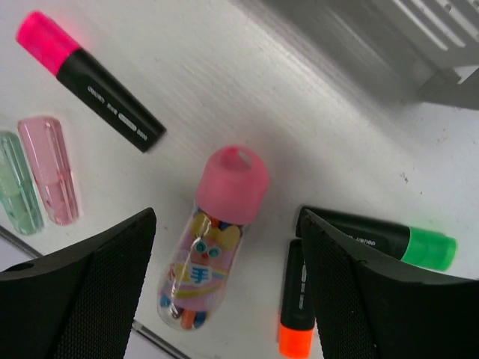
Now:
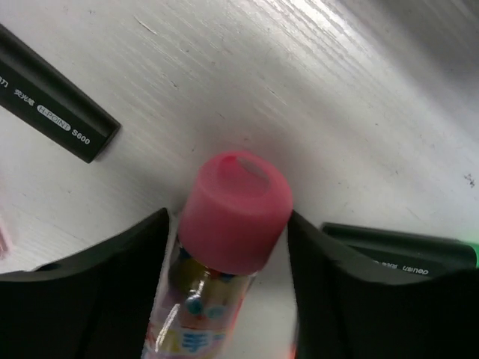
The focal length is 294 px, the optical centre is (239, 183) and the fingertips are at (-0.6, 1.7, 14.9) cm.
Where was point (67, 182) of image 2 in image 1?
[126, 167]
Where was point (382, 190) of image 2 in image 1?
[342, 182]
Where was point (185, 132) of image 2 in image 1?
[207, 136]
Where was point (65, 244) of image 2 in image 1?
[116, 213]
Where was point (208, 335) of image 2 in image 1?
[209, 271]
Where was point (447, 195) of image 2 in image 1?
[389, 188]
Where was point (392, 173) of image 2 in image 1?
[348, 170]
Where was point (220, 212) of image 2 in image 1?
[219, 178]
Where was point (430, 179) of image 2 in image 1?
[376, 176]
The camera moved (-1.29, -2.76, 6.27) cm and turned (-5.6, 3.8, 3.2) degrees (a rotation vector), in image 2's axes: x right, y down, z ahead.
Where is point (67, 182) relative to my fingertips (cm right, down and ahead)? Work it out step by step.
Match in image 1: (126, 167)
Lens distortion: small
With the camera's turn undone = (126, 167) rotated by (5.6, -3.8, -3.2) degrees = (100, 144)
Parallax in y = 144 - 182 = -38 px
Pixels from centre = 144 - 183 = -39 px
Depth = (focal length * move down - pixels from centre * move ahead) / parallax = (294 * (-2.76) - (-39) * 6.27) / (-38) = (-811.44 - (-244.53)) / (-38) = -566.91 / (-38) = 14.9 cm
Right of the camera = (x - centre x) * depth / focal length = (67 - 239) * 14.9 / 294 = -8.7 cm
Down from the camera = (y - centre y) * depth / focal length = (182 - 183) * 14.9 / 294 = -0.1 cm
From the fingertips = (right, down, depth) - fingertips = (-8.7, -0.1, 14.9) - (-0.6, 1.7, 14.9) = (-8.1, -1.8, 0.0) cm
Is that point where the fingertips would close? no
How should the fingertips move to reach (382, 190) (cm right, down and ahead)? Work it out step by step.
Match in image 1: (342, 182)
Lens distortion: small
With the camera's turn undone = (342, 182) rotated by (5.6, -3.8, -3.2) degrees = (320, 148)
Parallax in x = 320 - 382 = -62 px
Pixels from centre = 320 - 239 = 81 px
Depth = (focal length * move right - pixels from centre * move ahead) / parallax = (294 * (-1.29) - 81 * 6.27) / (-62) = (-379.26 - 507.87) / (-62) = -887.13 / (-62) = 14.3 cm
Right of the camera = (x - centre x) * depth / focal length = (382 - 239) * 14.3 / 294 = 7.0 cm
Down from the camera = (y - centre y) * depth / focal length = (190 - 183) * 14.3 / 294 = 0.3 cm
From the fingertips = (right, down, depth) - fingertips = (7.0, 0.3, 14.3) - (-0.6, 1.7, 14.9) = (7.6, -1.4, -0.6) cm
Is that point where the fingertips would close? no
